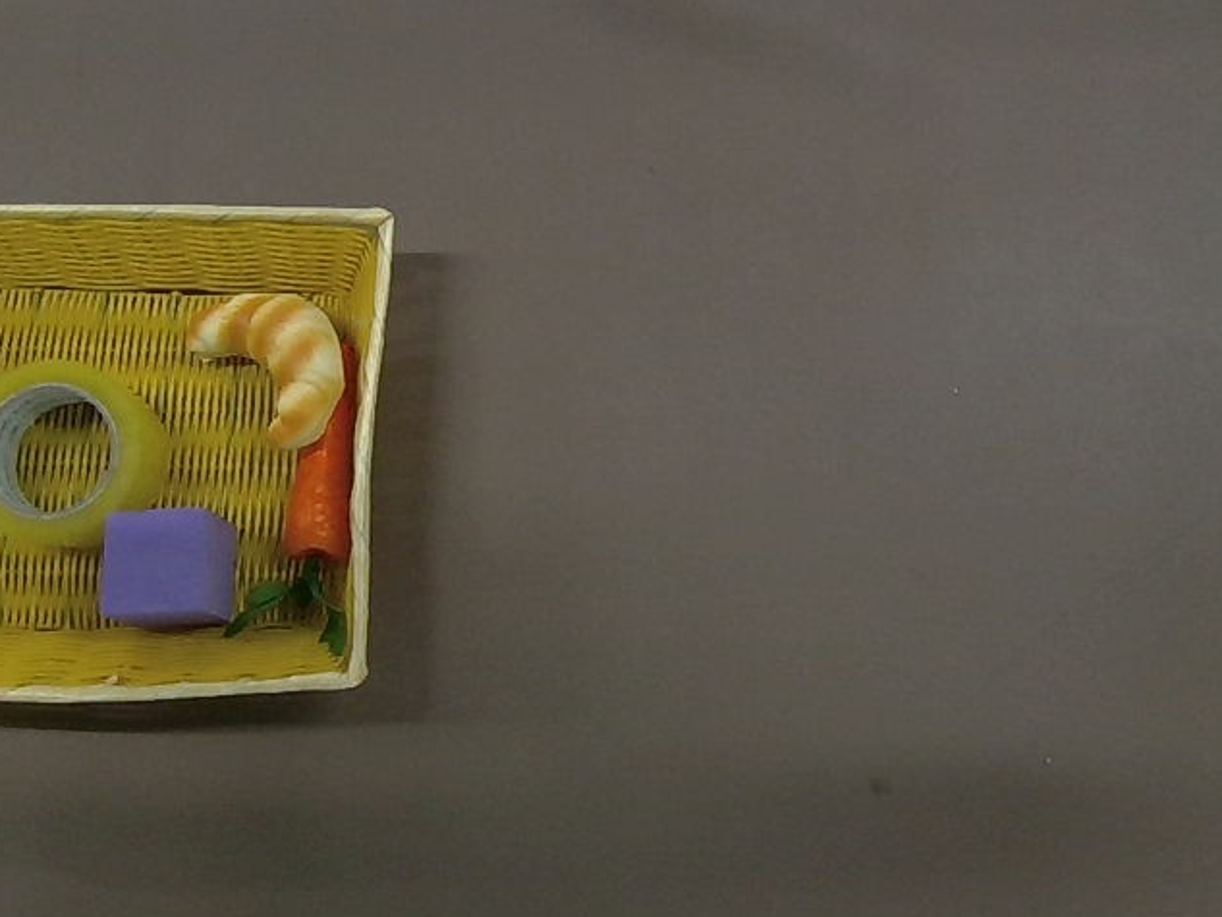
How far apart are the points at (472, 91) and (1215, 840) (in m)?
0.698
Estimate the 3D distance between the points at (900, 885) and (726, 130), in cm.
51.2
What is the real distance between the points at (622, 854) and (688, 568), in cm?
18.6
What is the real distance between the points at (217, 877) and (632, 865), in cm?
26.3
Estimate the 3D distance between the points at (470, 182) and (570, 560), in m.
0.265
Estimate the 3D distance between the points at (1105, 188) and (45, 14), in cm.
74.2
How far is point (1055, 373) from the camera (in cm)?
88.8
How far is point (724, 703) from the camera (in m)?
0.857
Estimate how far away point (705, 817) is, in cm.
84.8
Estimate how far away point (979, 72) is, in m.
0.920
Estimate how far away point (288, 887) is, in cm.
83.3
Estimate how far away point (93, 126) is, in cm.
89.7
